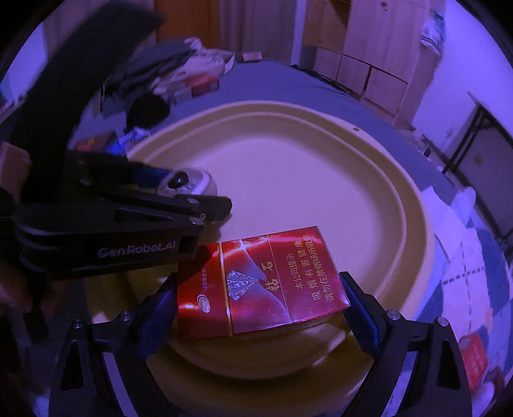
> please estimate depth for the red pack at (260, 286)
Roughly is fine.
Around 4 inches.
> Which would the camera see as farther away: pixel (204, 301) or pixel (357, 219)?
Pixel (357, 219), by depth.
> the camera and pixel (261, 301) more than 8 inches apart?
no
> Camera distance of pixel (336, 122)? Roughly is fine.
Roughly 7 inches from the viewpoint.
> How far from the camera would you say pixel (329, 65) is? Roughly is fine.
It's about 58 inches away.
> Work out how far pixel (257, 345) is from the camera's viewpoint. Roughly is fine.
About 4 inches from the camera.
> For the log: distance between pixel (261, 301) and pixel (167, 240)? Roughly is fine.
Roughly 2 inches in a straight line.
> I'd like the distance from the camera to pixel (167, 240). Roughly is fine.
That's 3 inches.
